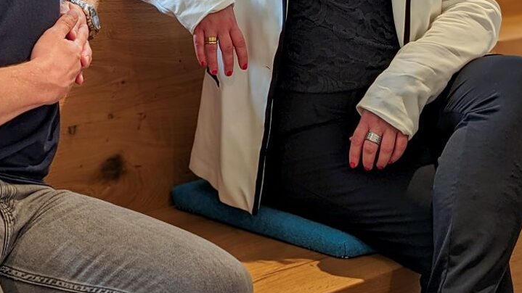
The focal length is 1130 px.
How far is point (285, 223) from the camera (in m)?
2.020
